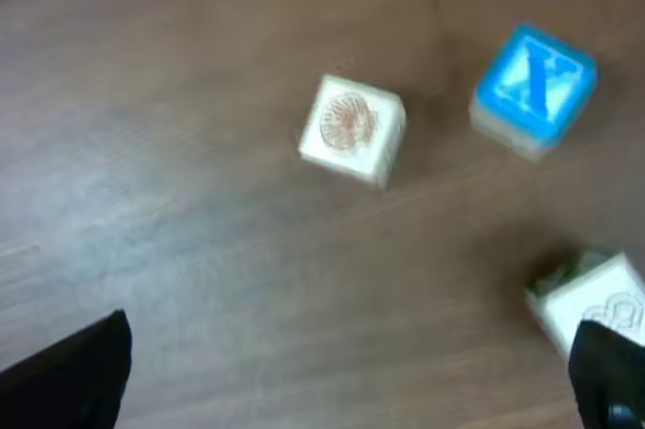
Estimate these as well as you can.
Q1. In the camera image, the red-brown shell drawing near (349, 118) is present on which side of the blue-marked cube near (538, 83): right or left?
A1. Left

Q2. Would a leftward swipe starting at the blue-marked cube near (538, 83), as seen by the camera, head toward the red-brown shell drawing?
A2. Yes

